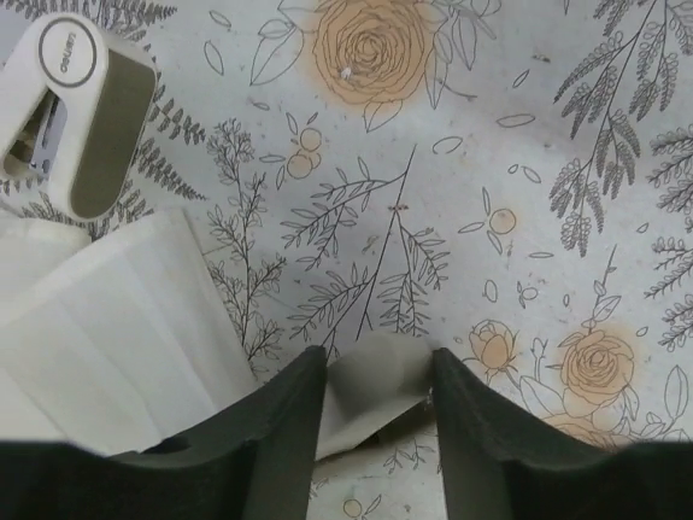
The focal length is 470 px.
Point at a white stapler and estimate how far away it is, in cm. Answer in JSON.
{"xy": [76, 83], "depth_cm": 14.8}
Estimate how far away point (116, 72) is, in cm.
15.2
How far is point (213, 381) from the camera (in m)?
0.165
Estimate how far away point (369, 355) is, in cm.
13.8
